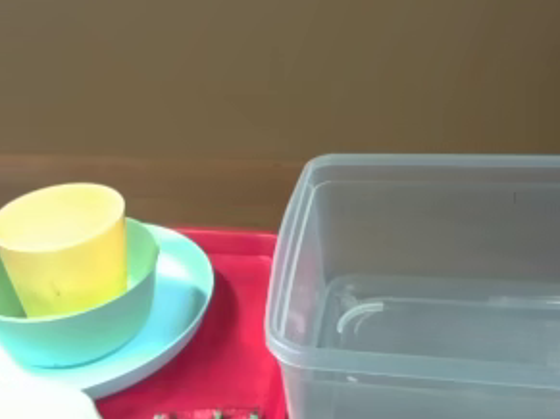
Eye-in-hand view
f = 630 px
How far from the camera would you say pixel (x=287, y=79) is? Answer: 60.1 cm
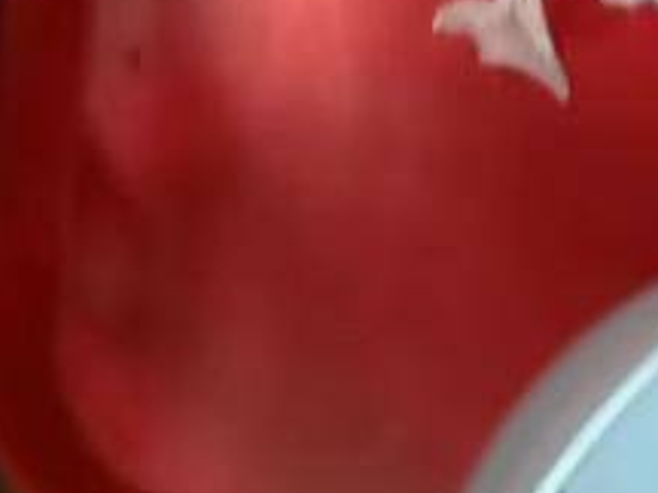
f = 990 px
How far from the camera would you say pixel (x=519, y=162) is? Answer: 19.9 cm
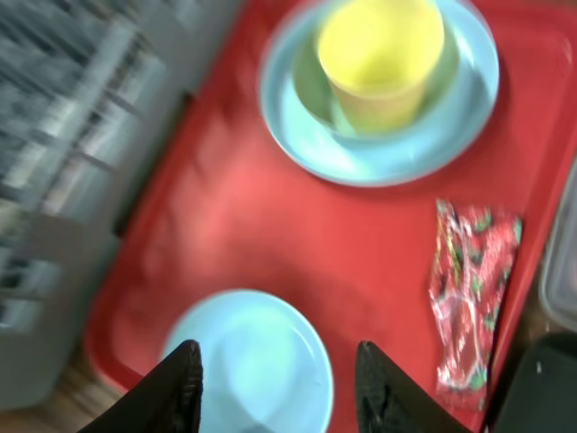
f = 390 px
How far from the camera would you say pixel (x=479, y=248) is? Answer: 27.7 cm
